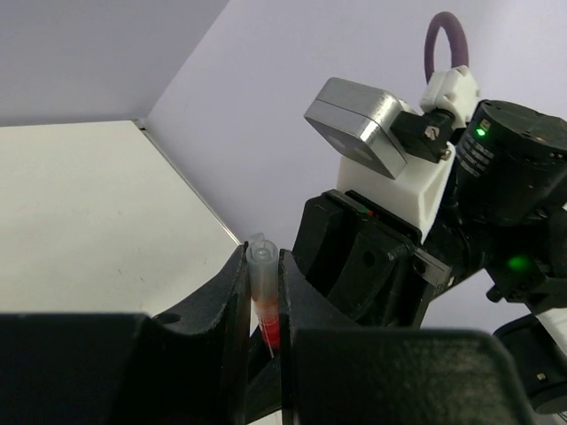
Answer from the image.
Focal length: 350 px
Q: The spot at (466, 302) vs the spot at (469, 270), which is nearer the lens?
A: spot at (469, 270)
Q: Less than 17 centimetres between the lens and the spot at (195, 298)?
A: yes
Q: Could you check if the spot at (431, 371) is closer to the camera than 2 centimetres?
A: no
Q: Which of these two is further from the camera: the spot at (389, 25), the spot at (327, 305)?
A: spot at (389, 25)
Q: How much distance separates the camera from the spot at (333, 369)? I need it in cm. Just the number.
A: 3.1
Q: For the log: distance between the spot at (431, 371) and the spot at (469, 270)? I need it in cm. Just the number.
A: 21.4
